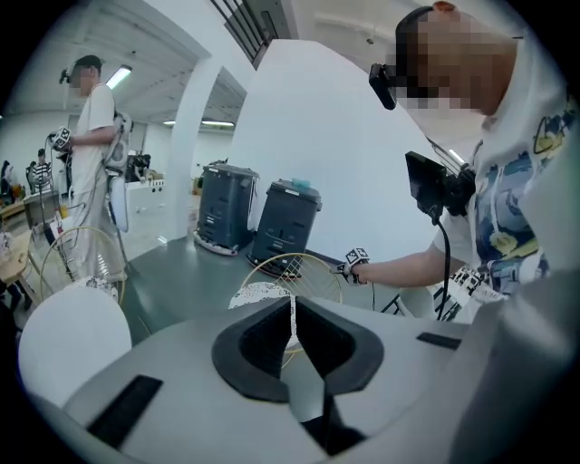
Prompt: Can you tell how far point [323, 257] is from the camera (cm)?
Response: 223.0

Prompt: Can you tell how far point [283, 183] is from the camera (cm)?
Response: 137.6

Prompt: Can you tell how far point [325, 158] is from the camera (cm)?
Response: 180.7

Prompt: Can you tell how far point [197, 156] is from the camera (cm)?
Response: 387.2

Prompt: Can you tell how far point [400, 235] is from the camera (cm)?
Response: 197.5

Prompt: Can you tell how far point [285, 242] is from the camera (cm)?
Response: 148.7

